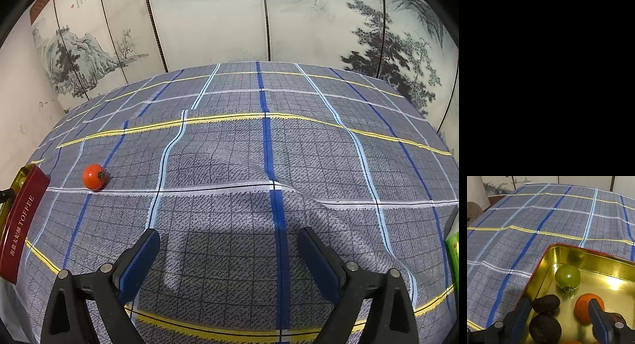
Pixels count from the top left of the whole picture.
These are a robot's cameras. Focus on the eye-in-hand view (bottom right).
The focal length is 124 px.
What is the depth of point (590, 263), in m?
0.179
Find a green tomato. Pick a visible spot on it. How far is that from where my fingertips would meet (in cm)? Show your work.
Where the fingertips would meet: pixel (558, 300), depth ≈ 13.1 cm
Green tomato: pixel (568, 276), depth ≈ 15.9 cm
Ahead = object depth − fingertip depth = 15.9 − 13.1 = 2.8 cm
Right of the fingertips ≈ 1.3 cm
Down from the fingertips ≈ -2.3 cm
Straight-line distance = √(ahead² + right² + down²) = √(2.8² + 1.3² + (-2.3)²) = 3.8 cm
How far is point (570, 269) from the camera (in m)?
0.162
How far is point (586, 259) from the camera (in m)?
0.175
